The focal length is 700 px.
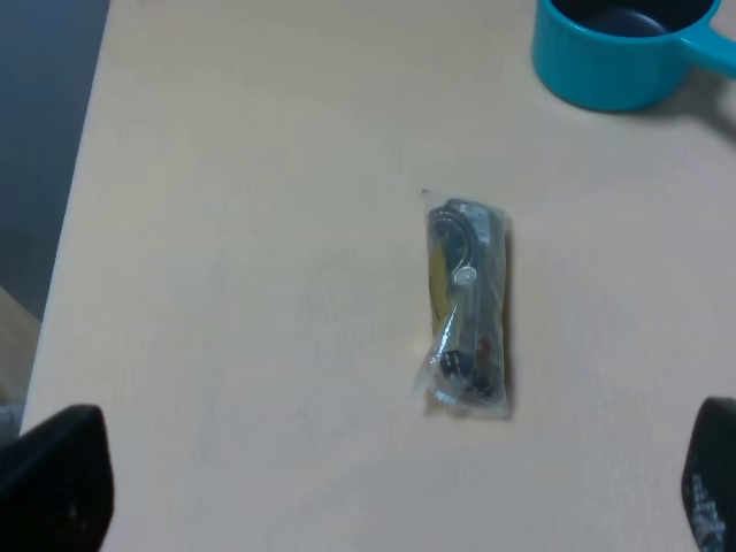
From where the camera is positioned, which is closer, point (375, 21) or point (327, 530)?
point (327, 530)

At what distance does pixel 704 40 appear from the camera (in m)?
0.43

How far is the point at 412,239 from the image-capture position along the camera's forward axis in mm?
442

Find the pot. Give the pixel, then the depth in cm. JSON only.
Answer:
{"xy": [621, 46], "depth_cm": 44.5}

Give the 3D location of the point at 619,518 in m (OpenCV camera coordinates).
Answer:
(0.118, 0.115, 0.329)

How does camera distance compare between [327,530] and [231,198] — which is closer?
[327,530]

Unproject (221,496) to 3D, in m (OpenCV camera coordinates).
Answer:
(-0.073, 0.113, 0.354)

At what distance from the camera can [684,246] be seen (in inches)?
16.61

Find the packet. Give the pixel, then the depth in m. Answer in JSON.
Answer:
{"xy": [465, 304], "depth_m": 0.368}

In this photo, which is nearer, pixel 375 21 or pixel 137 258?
pixel 137 258

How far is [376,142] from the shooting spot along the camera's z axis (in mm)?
496

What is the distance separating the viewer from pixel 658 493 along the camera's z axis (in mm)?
334

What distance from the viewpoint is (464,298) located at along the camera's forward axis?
370mm

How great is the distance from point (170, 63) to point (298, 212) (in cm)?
19.7

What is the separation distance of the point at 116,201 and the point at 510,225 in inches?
10.38

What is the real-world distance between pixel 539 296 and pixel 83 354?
0.27m

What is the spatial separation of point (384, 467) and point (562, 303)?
141mm

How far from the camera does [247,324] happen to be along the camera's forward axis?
16.30 inches

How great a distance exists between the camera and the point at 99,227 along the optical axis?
0.47 meters
